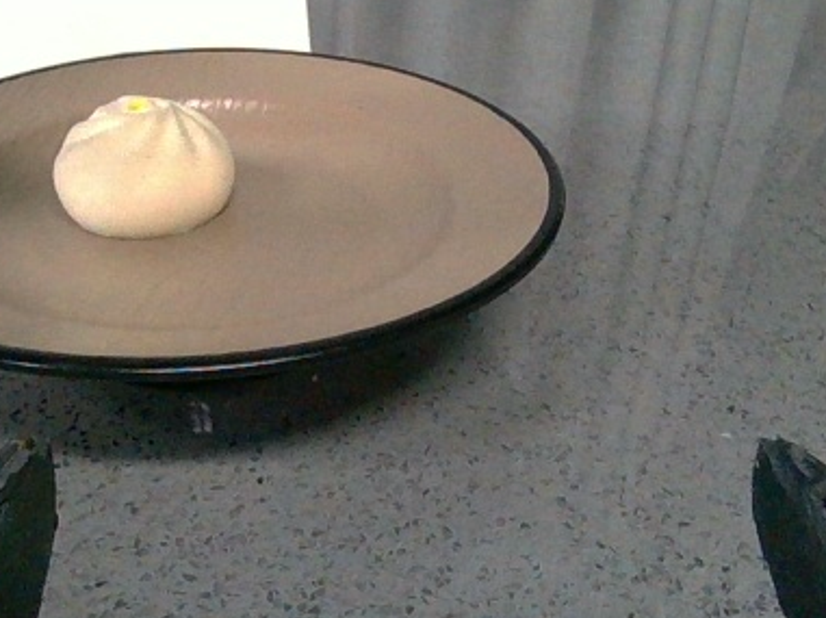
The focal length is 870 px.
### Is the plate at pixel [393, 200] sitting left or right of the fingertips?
Right.

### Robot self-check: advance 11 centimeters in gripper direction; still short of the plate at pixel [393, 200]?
Yes.

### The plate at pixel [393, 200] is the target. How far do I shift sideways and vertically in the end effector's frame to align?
1.8 centimeters right, 5.7 centimeters down.

